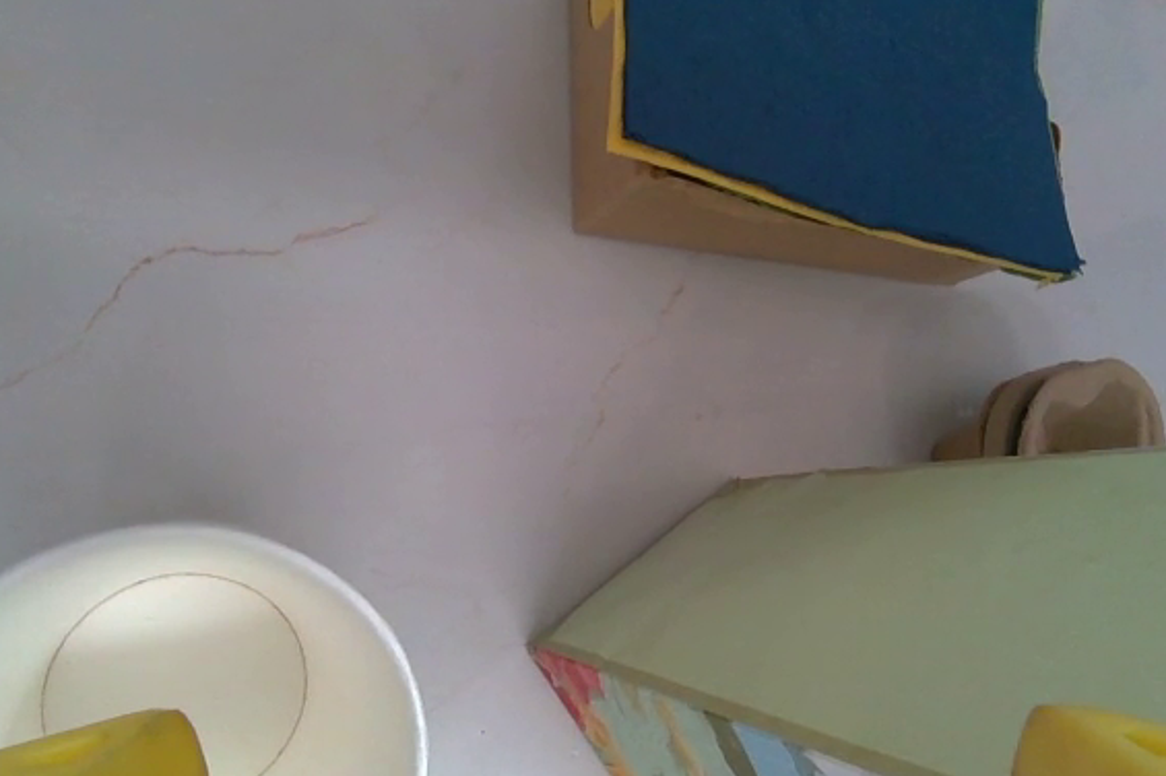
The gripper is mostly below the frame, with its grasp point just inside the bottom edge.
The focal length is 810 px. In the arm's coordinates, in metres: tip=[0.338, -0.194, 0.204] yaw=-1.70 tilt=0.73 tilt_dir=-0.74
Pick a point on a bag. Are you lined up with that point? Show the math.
Bag: pixel (923, 616)
Going straight down, the gripper lands at: (338, 627)
Gap right in the image ≈ 0.089 m
Gap up in the image ≈ 0.009 m
Image right, in the arm's axes = (cos(yaw), sin(yaw)) = (cos(-1.70), sin(-1.70)) = (-0.129, -0.992)
Image up, in the arm's axes = (-sin(yaw), cos(yaw)) = (0.992, -0.129)
Move = gap right × image right + gap up × image up = 0.089 × (-0.129, -0.992) + 0.009 × (0.992, -0.129) = (-0.003, -0.089) m
Goal = tip + move = (0.338, -0.194) + (-0.003, -0.089) = (0.335, -0.283) m
Distance to move = √((-0.003)² + (-0.089)²) = 0.089 m
Lined up (within 0.02 m)? 0.089 ≥ 0.02, so no
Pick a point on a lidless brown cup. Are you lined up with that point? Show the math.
Lidless brown cup: pixel (1092, 413)
Going straight down, the gripper lands at: (338, 627)
Gap right in the image ≈ 0.317 m
Gap up in the image ≈ 0.083 m
Image right, in the arm's axes = (cos(yaw), sin(yaw)) = (cos(-1.70), sin(-1.70)) = (-0.129, -0.992)
Image up, in the arm's axes = (-sin(yaw), cos(yaw)) = (0.992, -0.129)
Move = gap right × image right + gap up × image up = 0.317 × (-0.129, -0.992) + 0.083 × (0.992, -0.129) = (0.041, -0.325) m
Goal = tip + move = (0.338, -0.194) + (0.041, -0.325) = (0.379, -0.519) m
Distance to move = √(0.041² + (-0.325)²) = 0.328 m
Lined up (within 0.02 m)? 0.328 ≥ 0.02, so no
